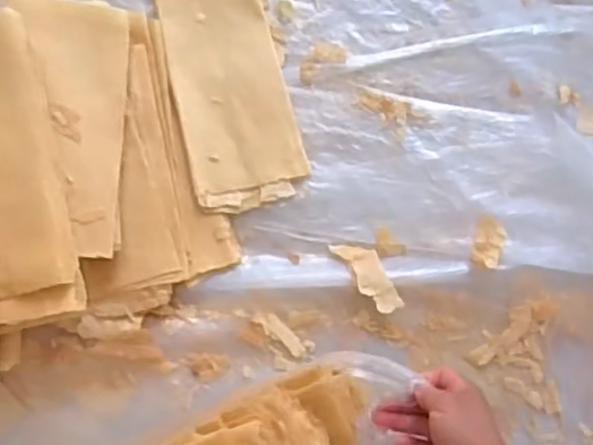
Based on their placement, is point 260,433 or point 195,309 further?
point 195,309

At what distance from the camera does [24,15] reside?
77.2 cm

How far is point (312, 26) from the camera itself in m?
0.845

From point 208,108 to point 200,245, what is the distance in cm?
14.9

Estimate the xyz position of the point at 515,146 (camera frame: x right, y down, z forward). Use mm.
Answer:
(254, -88, 796)

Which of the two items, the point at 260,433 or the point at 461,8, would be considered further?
the point at 461,8

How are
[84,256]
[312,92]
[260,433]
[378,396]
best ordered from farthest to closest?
[312,92], [84,256], [378,396], [260,433]

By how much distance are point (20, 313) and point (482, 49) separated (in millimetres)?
566

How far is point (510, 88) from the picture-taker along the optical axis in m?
0.830

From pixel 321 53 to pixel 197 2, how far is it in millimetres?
141

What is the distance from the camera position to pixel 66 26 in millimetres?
785

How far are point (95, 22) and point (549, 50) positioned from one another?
0.489 metres

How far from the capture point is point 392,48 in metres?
0.843

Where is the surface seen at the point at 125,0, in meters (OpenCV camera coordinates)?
(-0.176, -0.236, 0.859)

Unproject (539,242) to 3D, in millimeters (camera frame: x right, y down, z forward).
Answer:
(275, 22, 762)

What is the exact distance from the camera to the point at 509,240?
77.2 centimetres

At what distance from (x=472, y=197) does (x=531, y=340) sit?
0.177m

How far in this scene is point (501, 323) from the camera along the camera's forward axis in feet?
2.521

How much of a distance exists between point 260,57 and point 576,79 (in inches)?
14.54

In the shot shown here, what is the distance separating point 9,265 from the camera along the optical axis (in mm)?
739

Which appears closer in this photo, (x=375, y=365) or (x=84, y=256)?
(x=375, y=365)

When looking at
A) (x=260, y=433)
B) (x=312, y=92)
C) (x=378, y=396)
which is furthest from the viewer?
(x=312, y=92)

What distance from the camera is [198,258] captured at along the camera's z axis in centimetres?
78.9
